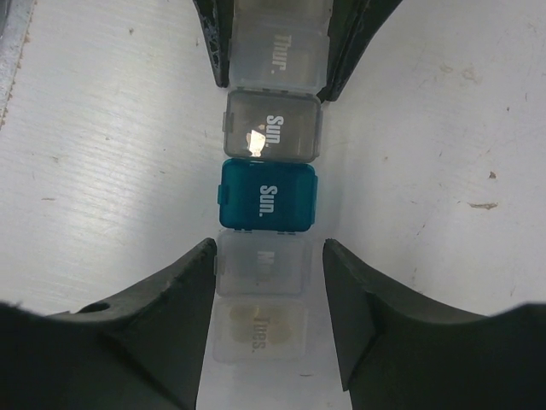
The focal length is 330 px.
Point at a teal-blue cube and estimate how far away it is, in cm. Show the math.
Pixel: (262, 196)
Edge pixels: (218, 193), (316, 200)
Apparent size = √((316 − 218)² + (200 − 193)²) = 98 px
Actual size ≈ 4.0 cm
Depth = focal length × actual size / apparent size = 330 × 4.0 / 98 = 13.5 cm
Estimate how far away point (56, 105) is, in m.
0.145
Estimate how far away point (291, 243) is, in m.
0.144
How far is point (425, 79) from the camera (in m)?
0.165
